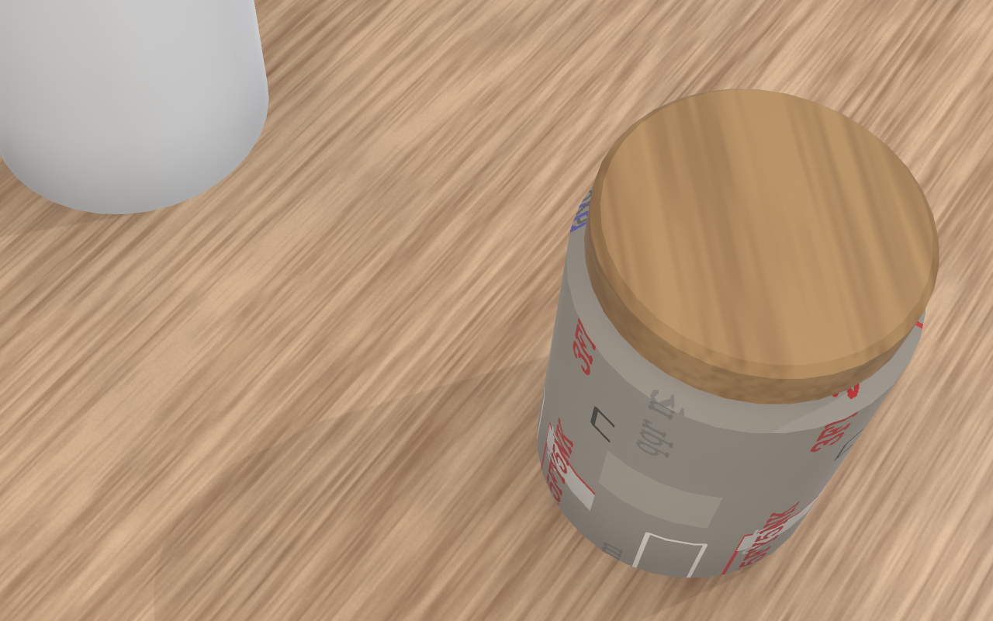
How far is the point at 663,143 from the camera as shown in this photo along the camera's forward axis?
0.275 metres

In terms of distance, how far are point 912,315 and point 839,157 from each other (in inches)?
1.58

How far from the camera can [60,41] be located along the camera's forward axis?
331 millimetres

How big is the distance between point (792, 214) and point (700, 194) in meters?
0.019

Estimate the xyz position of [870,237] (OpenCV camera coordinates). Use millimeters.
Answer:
(77, -15, 265)

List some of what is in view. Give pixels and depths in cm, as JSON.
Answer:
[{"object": "jar", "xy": [728, 326], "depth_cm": 25.3}]

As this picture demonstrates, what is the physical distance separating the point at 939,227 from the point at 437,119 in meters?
0.166

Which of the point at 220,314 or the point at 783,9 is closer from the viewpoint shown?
the point at 220,314

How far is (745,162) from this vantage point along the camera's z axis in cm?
27.4

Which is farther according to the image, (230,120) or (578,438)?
(230,120)

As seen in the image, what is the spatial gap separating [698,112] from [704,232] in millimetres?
32

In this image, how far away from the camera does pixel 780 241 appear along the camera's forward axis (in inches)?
10.38

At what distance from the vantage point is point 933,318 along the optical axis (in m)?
0.392

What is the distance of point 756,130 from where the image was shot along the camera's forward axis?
0.278 m

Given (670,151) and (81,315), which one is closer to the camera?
(670,151)

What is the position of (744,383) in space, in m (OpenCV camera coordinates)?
(0.049, 0.014, 0.252)

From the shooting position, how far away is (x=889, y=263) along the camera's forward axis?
262 millimetres

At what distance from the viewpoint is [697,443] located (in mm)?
272
